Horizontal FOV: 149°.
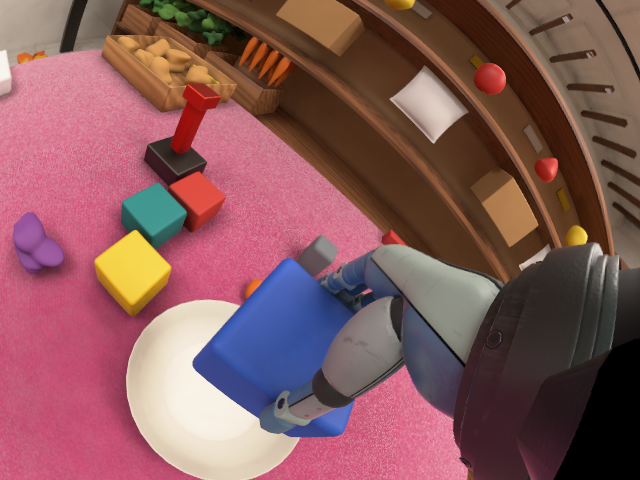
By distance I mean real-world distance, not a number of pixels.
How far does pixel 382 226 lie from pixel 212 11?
76.25 inches

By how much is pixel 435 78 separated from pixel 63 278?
5.283ft

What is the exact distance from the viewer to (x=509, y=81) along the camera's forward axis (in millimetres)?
1146

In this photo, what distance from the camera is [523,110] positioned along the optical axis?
4.088ft

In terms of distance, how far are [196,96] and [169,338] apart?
40.6 centimetres

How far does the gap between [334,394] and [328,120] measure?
6.605ft

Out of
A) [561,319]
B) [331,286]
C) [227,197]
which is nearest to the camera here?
[561,319]

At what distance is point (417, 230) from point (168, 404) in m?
2.159

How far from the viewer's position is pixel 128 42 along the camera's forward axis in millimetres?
487

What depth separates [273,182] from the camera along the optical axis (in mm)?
713

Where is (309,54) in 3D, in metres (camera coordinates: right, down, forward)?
(-0.083, -1.465, 1.548)

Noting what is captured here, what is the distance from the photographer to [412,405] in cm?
52.6

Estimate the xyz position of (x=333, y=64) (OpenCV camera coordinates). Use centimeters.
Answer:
(10.4, -135.3, 155.2)

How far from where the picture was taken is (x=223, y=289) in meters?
0.417

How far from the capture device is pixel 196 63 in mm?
757

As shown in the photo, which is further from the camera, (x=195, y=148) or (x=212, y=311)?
(x=195, y=148)

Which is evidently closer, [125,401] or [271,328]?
[271,328]

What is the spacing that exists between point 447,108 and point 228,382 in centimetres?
146.0

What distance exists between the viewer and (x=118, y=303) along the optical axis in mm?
273

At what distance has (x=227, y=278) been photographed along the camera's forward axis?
0.436 metres

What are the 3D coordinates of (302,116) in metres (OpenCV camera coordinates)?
(-0.145, -1.022, 1.849)

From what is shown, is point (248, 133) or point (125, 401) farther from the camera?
point (248, 133)

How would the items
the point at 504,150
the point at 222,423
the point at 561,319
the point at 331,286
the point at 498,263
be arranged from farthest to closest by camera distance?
the point at 498,263 > the point at 504,150 > the point at 222,423 > the point at 331,286 > the point at 561,319
